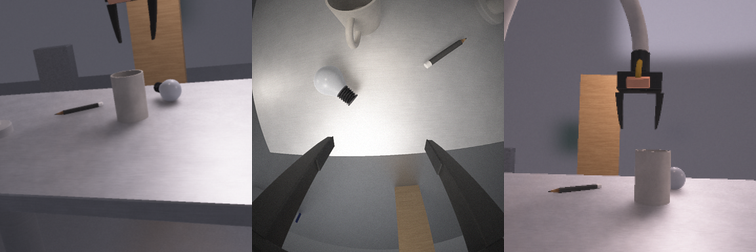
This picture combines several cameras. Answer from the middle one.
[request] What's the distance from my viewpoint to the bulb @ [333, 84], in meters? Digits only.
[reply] 0.183
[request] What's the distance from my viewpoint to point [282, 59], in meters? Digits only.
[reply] 0.203
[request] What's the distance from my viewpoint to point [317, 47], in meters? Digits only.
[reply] 0.198
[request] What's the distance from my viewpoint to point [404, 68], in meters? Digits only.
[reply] 0.212
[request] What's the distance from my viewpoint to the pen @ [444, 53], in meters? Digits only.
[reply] 0.186
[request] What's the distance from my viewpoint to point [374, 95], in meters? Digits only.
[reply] 0.233
